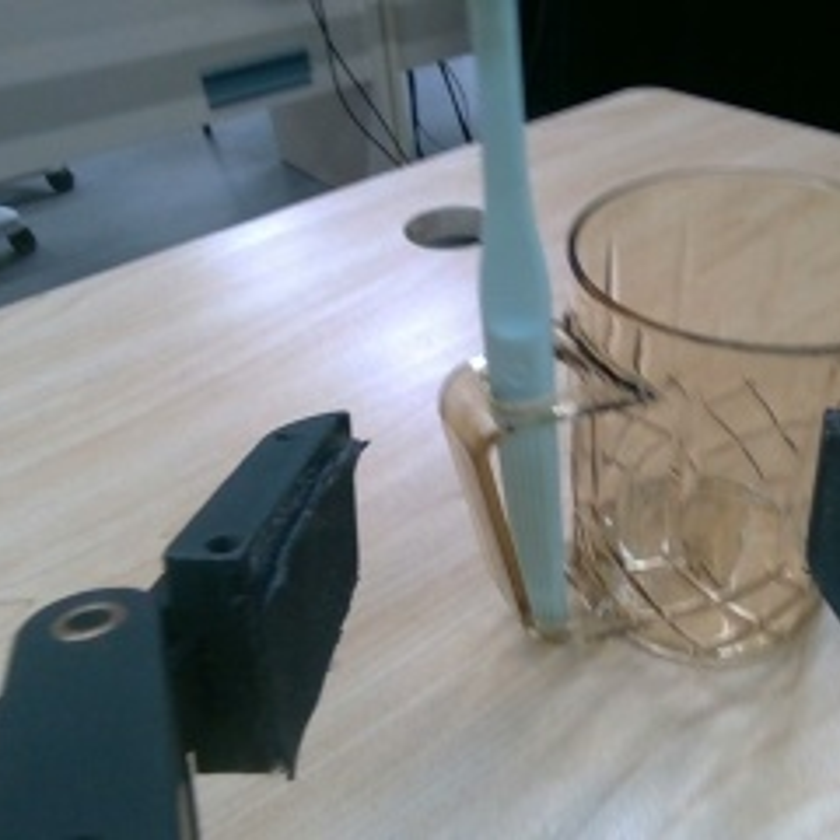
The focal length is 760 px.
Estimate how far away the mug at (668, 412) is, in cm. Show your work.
Actual size: about 12.6 cm
Edges: (567, 631), (781, 171)
Apparent size = sqrt((781 - 567)^2 + (631 - 171)^2) = 507 px
Distance from the camera = focal length * actual size / apparent size = 760 * 12.6 / 507 = 18.9 cm
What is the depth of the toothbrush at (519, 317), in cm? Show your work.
Actual size: about 1.2 cm
Edges: (485, 319), (551, 316)
Apparent size = sqrt((551 - 485)^2 + (319 - 316)^2) = 66 px
Distance from the camera = focal length * actual size / apparent size = 760 * 1.2 / 66 = 13.8 cm
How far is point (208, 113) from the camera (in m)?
1.371
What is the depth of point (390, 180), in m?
0.444
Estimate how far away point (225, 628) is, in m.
0.069
